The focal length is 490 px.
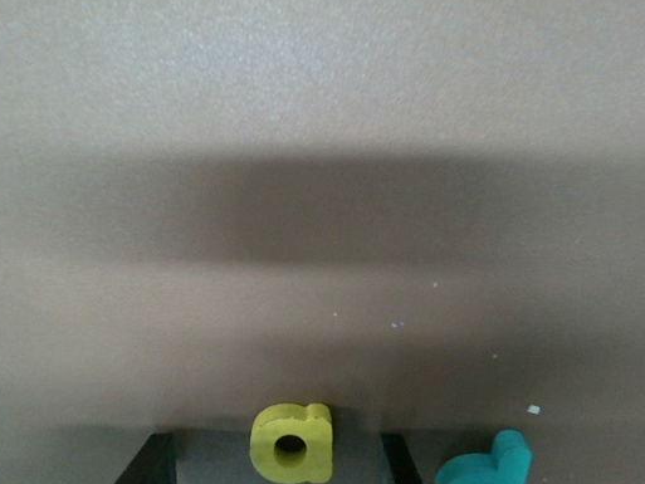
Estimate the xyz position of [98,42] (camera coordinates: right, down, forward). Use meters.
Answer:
(-0.055, -0.049, 0.119)

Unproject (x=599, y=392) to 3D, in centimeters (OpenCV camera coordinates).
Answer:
(8.4, 4.6, 14.8)

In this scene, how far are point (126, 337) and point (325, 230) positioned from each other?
0.215 ft

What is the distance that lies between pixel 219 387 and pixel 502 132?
0.11m

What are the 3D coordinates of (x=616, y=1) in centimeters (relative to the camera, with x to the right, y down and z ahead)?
(7.0, -5.7, 12.1)

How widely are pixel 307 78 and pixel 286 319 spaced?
0.07m

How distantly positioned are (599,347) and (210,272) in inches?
4.54

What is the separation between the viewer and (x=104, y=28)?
0.12 meters

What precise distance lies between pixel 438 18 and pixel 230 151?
0.06 m

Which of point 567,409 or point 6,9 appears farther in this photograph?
point 567,409

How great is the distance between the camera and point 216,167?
128 mm

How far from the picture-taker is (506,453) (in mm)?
145

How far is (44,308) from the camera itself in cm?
13.6

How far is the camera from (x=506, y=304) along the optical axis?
140 mm

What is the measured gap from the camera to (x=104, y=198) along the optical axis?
128 millimetres

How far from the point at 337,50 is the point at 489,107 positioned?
1.61 inches

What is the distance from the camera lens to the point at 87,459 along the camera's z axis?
0.487 feet

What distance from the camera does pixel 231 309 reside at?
137mm

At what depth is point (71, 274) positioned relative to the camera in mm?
133

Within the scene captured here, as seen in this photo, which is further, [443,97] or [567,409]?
[567,409]
